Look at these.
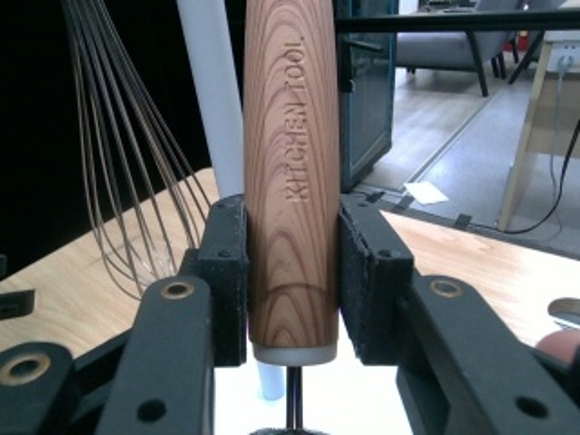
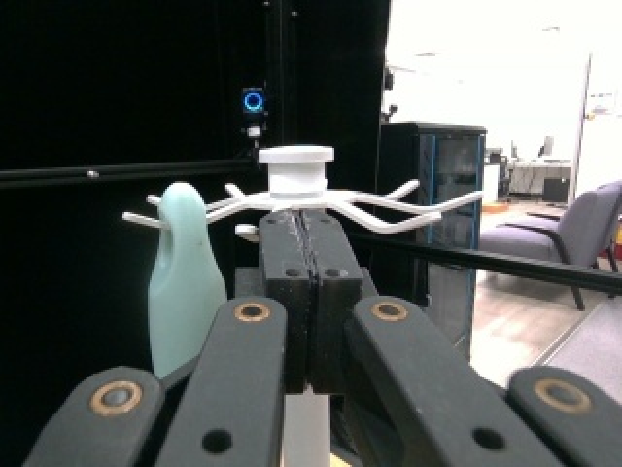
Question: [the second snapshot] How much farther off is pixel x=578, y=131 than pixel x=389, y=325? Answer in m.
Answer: Around 4.05 metres, I think.

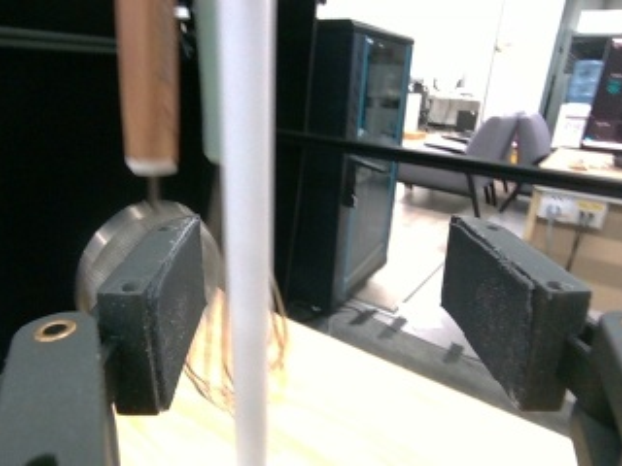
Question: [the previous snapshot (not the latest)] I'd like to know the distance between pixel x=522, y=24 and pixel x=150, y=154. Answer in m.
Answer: About 4.48 metres, straight-line.

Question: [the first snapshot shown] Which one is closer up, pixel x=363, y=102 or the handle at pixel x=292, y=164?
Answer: That would be the handle at pixel x=292, y=164.

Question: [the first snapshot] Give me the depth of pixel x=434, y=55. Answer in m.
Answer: About 3.01 metres from the camera.

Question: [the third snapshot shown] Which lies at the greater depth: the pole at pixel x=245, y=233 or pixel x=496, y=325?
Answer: The more distant is the pole at pixel x=245, y=233.

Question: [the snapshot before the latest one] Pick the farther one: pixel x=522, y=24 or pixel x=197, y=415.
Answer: Pixel x=522, y=24, it's more distant.

